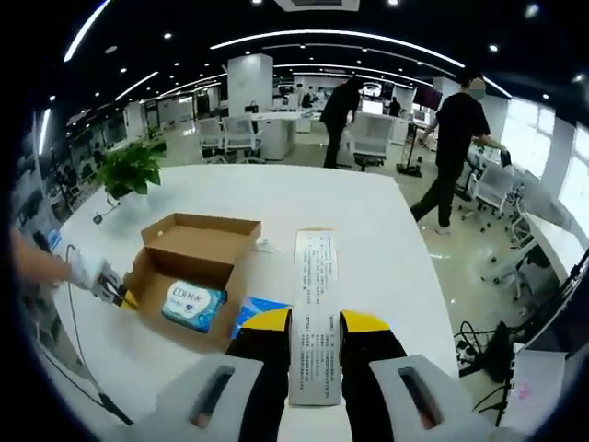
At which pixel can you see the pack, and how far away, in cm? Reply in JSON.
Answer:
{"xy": [194, 304], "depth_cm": 30.3}

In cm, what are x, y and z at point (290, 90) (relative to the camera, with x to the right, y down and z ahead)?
(-54.7, -392.3, 471.2)

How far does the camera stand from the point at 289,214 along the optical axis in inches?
25.71

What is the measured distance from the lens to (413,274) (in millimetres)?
455

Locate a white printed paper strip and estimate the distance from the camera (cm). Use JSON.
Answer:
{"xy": [315, 285], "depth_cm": 10.9}

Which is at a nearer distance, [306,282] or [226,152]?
[306,282]

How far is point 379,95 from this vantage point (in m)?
2.530

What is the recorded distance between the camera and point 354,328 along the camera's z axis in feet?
0.277

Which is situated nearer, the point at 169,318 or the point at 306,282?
the point at 306,282

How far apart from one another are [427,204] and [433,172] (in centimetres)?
222.8

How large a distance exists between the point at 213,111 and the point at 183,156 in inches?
93.31

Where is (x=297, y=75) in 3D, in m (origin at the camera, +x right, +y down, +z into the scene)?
(-0.332, -4.359, 4.485)

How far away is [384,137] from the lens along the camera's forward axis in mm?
2050

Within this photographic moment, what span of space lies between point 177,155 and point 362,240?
4527 mm

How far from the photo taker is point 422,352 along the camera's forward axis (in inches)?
11.31

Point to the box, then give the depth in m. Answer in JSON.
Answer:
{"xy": [198, 253], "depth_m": 0.376}

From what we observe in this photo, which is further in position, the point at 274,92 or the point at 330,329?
the point at 274,92

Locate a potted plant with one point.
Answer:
[129,166]

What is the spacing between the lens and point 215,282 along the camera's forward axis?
39.0 centimetres

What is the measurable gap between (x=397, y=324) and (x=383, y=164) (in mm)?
2413

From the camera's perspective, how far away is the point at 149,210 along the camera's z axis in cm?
65.8
